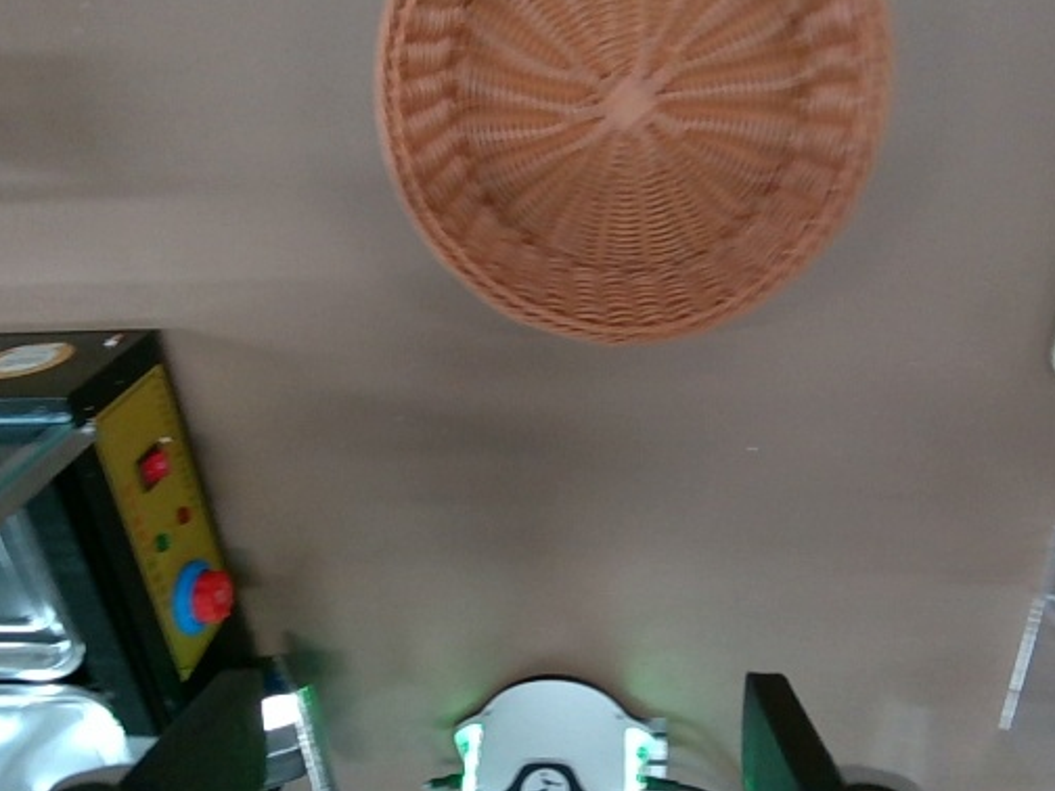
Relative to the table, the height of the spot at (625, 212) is 0.016 m.
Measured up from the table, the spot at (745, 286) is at 0.050 m.
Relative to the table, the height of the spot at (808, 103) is 0.017 m.
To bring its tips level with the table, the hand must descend 0.438 m.
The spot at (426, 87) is 0.034 m above the table.
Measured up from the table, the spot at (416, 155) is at 0.051 m.
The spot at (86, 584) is 0.135 m above the table.
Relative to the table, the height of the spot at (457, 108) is 0.016 m.
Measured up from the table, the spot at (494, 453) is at 0.000 m.
